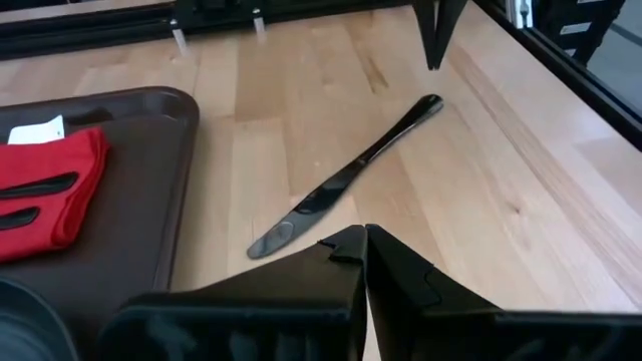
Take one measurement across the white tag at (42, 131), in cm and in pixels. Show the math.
Actual size ≈ 4.7 cm
Edge pixels: (8, 140), (63, 126)
Size in the image = √((63 − 8)² + (140 − 126)²) = 57 px
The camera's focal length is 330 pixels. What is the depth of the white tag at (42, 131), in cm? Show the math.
Depth = focal length × actual size / size in the image = 330 × 4.7 / 57 = 27.2 cm
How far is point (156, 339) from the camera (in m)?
0.034
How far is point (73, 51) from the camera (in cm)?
43.3
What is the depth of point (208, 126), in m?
0.314
